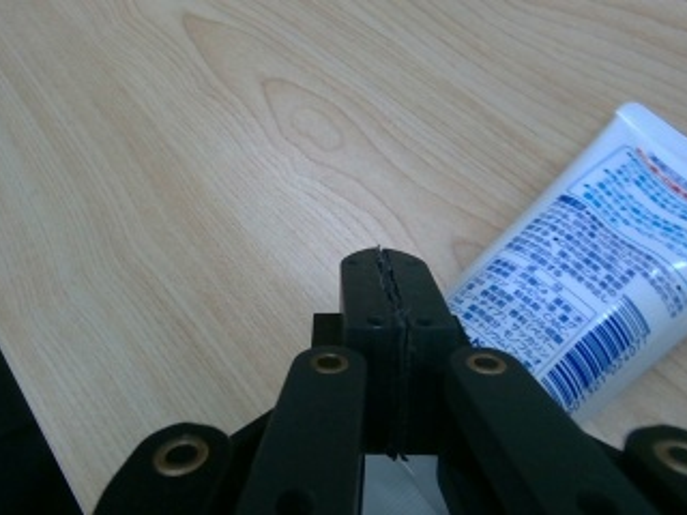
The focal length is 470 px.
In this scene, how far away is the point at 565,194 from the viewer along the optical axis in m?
0.14

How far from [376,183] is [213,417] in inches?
3.56

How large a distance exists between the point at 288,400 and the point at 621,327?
95 mm

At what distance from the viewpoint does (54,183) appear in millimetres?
178

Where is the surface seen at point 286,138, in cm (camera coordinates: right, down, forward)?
(-2.1, -4.4, 17.1)

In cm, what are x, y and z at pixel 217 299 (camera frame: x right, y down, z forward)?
(-4.1, 1.4, 15.1)

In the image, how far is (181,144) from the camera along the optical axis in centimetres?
17.7

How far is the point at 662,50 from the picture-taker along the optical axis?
16.3 cm

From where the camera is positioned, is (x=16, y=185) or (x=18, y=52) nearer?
(x=16, y=185)

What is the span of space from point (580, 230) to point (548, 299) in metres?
0.02

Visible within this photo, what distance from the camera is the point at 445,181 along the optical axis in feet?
0.51

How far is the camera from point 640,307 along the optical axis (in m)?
0.12

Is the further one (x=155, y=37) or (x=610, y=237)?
(x=155, y=37)

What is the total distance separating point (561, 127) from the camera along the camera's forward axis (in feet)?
0.52

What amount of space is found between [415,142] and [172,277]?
9.5 centimetres

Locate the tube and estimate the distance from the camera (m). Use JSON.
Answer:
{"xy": [627, 258], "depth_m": 0.124}

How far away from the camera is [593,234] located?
128 mm

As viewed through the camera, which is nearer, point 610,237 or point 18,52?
point 610,237
